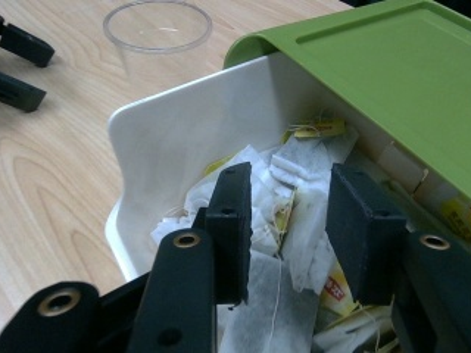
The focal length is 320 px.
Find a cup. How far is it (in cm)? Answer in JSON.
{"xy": [158, 30], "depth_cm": 24.4}
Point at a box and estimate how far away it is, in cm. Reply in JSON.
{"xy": [437, 87], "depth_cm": 13.9}
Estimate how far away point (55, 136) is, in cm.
26.6
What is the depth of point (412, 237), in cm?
6.9
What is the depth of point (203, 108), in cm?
15.4
